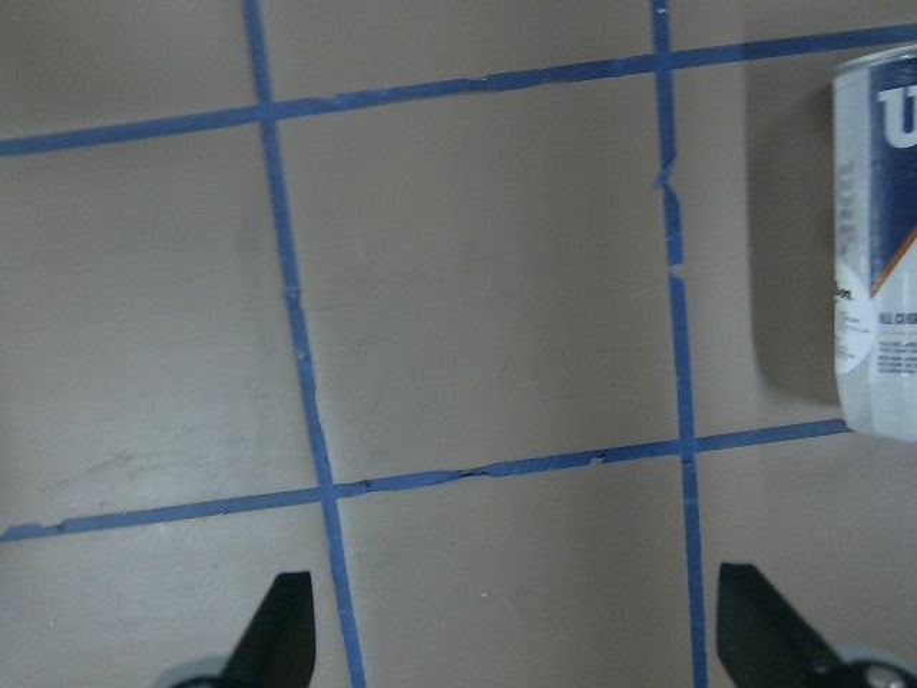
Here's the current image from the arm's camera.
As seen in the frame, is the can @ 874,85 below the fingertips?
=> no
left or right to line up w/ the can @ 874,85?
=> right
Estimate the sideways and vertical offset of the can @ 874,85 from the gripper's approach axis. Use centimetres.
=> 20.3 centimetres right, 17.6 centimetres up
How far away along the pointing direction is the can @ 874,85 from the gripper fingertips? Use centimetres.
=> 19.9 centimetres
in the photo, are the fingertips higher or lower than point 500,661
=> higher
